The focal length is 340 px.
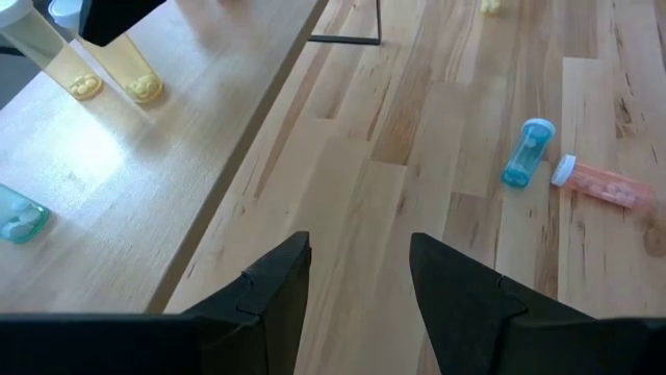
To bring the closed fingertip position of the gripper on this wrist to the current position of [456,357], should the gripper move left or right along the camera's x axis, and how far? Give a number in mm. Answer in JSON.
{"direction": "right", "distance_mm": 18}

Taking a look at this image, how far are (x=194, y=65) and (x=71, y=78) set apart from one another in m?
0.079

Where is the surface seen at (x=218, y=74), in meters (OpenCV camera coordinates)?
(-0.076, -0.075, 0.218)

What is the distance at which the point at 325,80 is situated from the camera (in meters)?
0.410

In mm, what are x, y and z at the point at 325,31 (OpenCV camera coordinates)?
(-14, -216, 458)

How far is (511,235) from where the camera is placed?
279 millimetres

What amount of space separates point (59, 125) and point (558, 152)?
0.396 metres

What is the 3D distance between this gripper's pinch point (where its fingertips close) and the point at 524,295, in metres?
0.051

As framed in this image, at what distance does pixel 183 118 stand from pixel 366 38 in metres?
0.310

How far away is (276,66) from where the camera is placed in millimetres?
211

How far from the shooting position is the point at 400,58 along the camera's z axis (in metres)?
0.405

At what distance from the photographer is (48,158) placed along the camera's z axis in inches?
8.04

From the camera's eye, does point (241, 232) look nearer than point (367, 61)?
Yes

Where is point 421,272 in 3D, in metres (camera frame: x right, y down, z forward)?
(0.025, 0.023, 0.095)

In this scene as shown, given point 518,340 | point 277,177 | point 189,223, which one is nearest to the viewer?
point 518,340

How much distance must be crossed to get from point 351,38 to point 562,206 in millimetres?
316

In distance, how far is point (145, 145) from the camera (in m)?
0.196

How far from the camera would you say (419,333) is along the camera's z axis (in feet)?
0.836

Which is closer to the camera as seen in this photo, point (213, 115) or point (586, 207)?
point (213, 115)

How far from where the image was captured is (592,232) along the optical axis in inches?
10.54

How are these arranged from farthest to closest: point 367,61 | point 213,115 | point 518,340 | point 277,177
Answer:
point 367,61, point 277,177, point 213,115, point 518,340

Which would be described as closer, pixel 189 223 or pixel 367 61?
pixel 189 223

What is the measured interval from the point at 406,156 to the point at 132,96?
236mm

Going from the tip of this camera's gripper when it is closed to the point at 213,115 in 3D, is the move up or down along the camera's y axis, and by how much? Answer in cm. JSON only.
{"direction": "up", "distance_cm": 6.4}

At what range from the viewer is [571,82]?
34.3cm

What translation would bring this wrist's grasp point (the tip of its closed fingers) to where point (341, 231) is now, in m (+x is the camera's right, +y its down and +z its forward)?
(-0.004, 0.019, 0.198)

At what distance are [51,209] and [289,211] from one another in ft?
0.603
